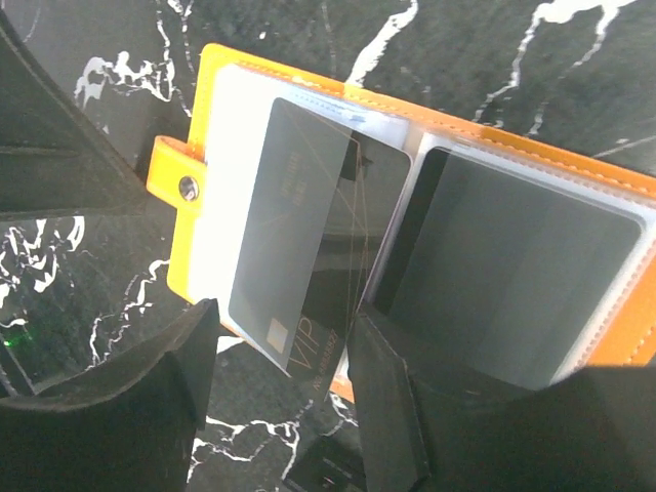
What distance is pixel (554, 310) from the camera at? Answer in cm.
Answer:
Depth: 11.2 cm.
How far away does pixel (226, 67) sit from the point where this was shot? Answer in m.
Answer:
That's 0.149 m.
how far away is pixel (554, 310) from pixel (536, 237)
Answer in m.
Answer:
About 0.018 m apart.
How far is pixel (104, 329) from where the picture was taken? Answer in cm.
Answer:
Around 22.8 cm.
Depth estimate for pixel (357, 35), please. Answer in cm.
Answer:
Roughly 13.7 cm from the viewpoint.
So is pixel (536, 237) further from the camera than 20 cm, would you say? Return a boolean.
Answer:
False
